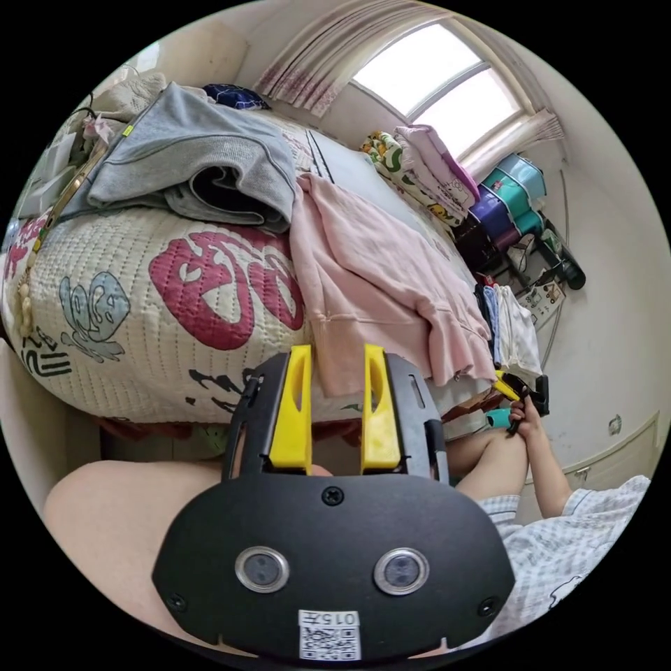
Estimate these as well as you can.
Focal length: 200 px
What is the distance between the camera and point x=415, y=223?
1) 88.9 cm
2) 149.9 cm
1

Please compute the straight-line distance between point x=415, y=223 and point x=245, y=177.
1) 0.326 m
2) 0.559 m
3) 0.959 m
3

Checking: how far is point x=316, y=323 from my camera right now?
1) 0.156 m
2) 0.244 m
2

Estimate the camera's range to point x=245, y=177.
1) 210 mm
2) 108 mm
1

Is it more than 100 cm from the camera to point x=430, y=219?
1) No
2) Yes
2

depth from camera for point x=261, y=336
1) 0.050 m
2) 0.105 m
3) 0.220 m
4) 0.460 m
3

